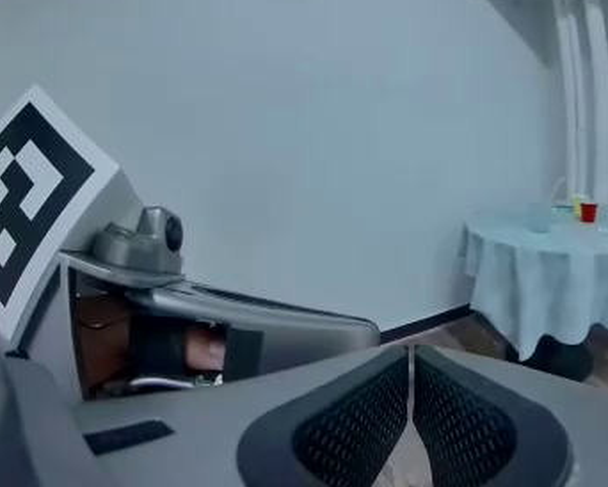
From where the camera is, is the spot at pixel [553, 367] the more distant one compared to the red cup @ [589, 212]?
Yes
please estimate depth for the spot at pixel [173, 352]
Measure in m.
0.103 metres
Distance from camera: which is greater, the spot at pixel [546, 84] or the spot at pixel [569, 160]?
The spot at pixel [546, 84]
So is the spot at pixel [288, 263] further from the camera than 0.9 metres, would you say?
Yes
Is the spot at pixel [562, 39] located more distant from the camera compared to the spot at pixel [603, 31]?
Yes
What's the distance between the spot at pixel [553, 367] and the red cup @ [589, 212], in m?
0.728 metres
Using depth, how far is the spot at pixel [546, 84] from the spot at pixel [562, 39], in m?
0.381 metres
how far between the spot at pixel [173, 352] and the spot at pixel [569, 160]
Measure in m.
1.622 metres
